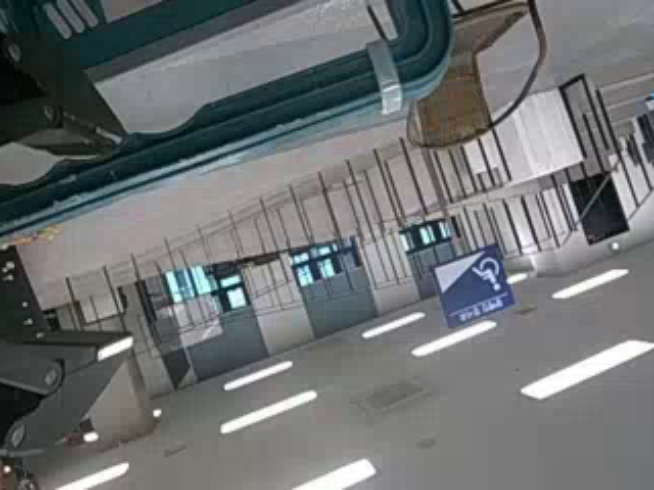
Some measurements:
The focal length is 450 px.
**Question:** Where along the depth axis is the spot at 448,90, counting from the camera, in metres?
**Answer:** 1.904 metres

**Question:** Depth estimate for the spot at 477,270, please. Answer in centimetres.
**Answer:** 388.6 centimetres

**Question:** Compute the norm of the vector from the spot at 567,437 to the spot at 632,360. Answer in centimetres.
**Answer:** 121.7 centimetres

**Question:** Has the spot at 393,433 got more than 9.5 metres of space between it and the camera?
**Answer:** no

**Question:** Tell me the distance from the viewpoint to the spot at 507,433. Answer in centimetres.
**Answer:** 329.7 centimetres

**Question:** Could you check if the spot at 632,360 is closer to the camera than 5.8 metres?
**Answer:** yes

